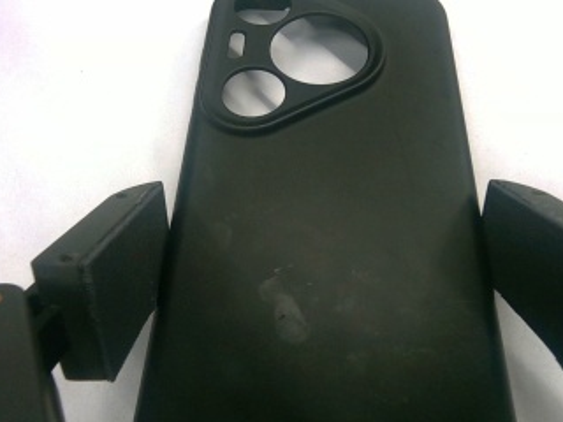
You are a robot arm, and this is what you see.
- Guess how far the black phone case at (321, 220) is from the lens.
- ~8.4 centimeters
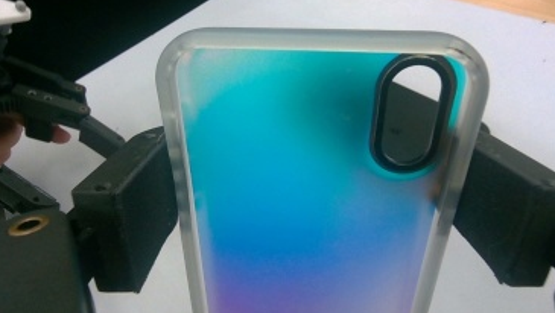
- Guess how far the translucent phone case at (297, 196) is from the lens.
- ~9.0 centimeters
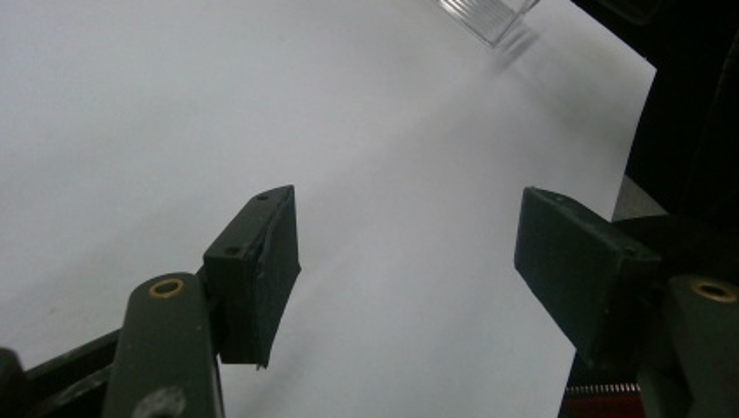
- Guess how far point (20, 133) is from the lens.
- ~15.2 centimeters
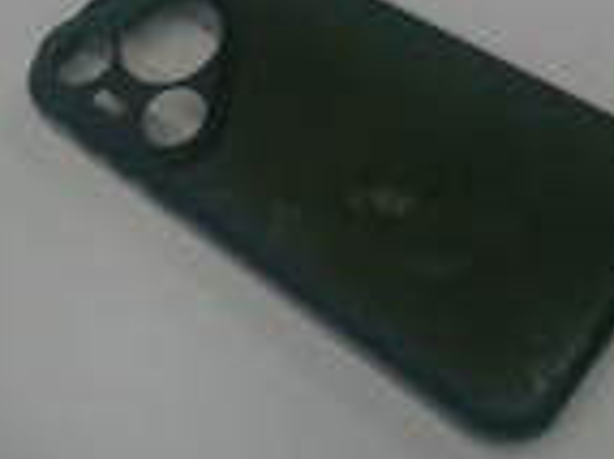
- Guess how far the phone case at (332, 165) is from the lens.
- ~22.8 centimeters
